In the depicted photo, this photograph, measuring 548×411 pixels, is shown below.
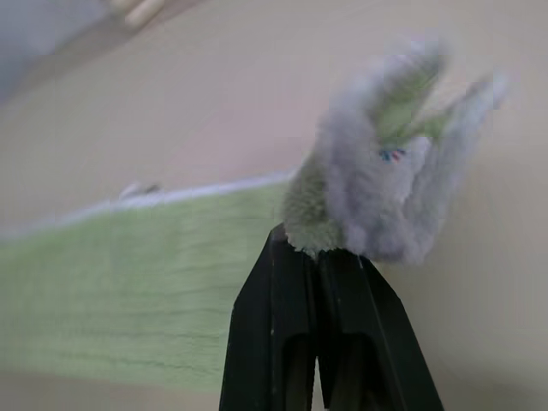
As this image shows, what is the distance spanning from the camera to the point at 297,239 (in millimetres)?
71

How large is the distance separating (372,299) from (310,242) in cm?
1.6

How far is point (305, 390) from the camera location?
0.063m

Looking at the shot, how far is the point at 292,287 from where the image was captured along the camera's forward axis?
2.54 inches

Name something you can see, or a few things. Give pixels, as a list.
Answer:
- table (492, 231)

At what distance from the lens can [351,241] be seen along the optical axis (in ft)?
0.231

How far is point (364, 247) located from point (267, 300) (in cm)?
2.3

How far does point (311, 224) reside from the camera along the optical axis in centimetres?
7.2

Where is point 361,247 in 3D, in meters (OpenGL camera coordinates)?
(0.019, -0.009, -0.070)

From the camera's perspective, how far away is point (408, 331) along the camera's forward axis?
61 mm

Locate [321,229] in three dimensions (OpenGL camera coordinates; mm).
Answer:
(11, -5, -71)

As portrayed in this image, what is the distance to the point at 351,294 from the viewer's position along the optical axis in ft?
0.207

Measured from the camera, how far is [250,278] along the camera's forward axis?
6.8 centimetres

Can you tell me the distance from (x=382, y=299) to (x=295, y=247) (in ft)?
0.063
